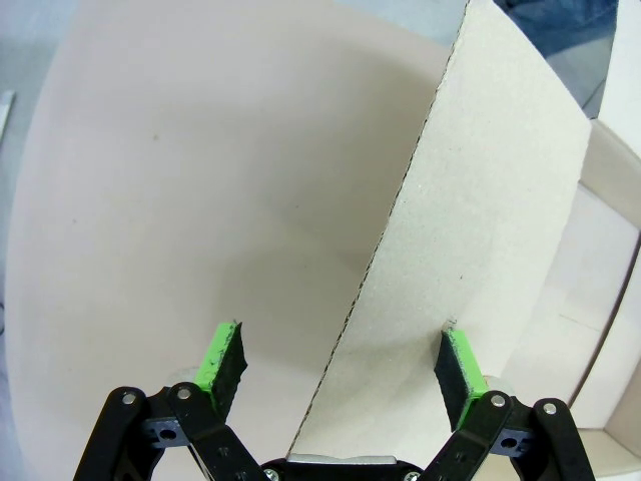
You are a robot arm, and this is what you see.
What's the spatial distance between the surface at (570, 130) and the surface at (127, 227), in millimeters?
approximately 299 millimeters
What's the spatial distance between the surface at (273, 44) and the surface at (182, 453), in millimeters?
approximately 360 millimeters
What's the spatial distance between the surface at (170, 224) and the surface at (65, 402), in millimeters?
approximately 219 millimeters
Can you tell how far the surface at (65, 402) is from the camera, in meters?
approximately 0.271 meters
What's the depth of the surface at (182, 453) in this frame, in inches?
approximately 11.2 inches
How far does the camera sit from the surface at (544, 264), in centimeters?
approximately 15.8 centimeters
